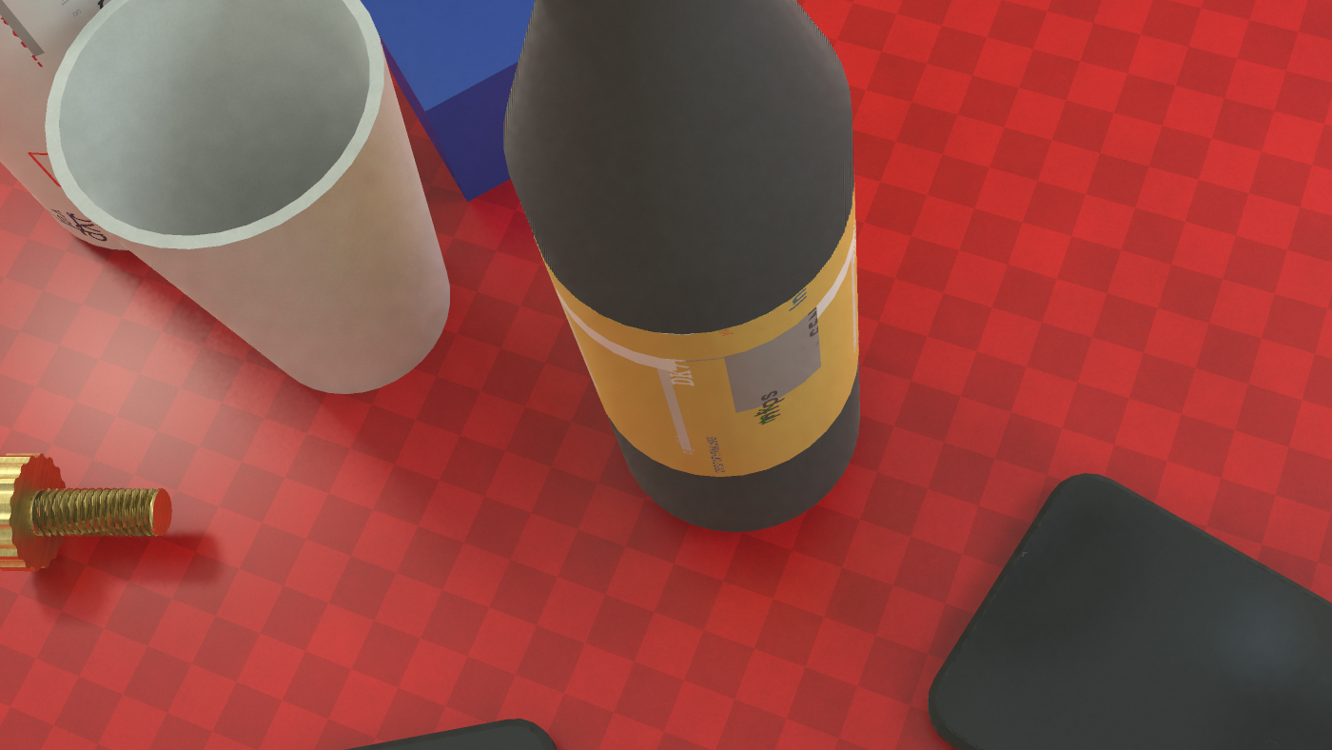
In this image, the depth of the cup located at column 244, row 150 is roughly 40.1 centimeters.
Of the bolt located at column 66, row 512 and pixel column 777, row 350, the one in front from the camera's view is pixel column 777, row 350.
Of pixel column 699, row 359 and pixel column 1279, row 648, the more remote from the camera is pixel column 1279, row 648.
The real-world distance between pixel column 670, row 230 and the bolt located at column 66, row 512 is approximately 20.6 centimeters.
Pixel column 670, row 230 and pixel column 124, row 695 differ in depth, and the closer of them is pixel column 670, row 230.
From where the picture was taken, pixel column 587, row 238 is about 26.9 centimeters away.
The range from the camera to pixel column 351, row 69 is 37.2 centimeters.
